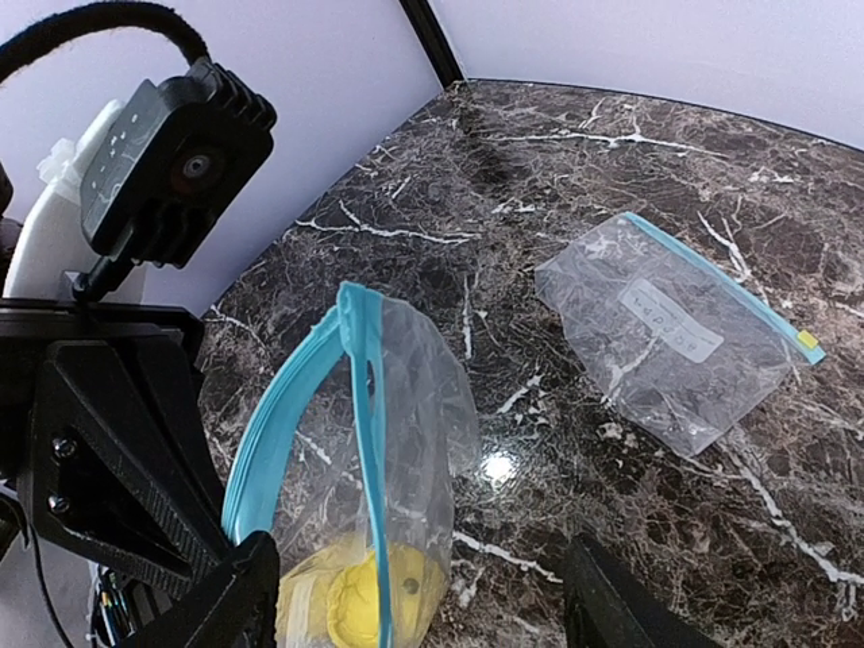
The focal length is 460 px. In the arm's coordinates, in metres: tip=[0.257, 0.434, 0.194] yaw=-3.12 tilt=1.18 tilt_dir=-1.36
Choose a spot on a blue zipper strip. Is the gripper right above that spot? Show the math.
Blue zipper strip: pixel (758, 307)
Going straight down, the gripper lands at: (552, 604)
Error right in the picture: about 0.174 m
Error up in the picture: about 0.153 m
Picture right, in the arm's axes = (cos(yaw), sin(yaw)) = (cos(-3.12), sin(-3.12)) = (-1.000, -0.022)
Picture up, in the arm's axes = (-sin(yaw), cos(yaw)) = (0.022, -1.000)
Move = error right * picture right + error up * picture up = 0.174 * (-1.000, -0.022) + 0.153 * (0.022, -1.000) = (-0.171, -0.157) m
Goal = tip + move = (0.257, 0.434) + (-0.171, -0.157) = (0.086, 0.277) m
Length of the move = sqrt((-0.171)^2 + (-0.157)^2) = 0.232 m
Lined up (within 0.02 m)? 0.232 >= 0.02, so no
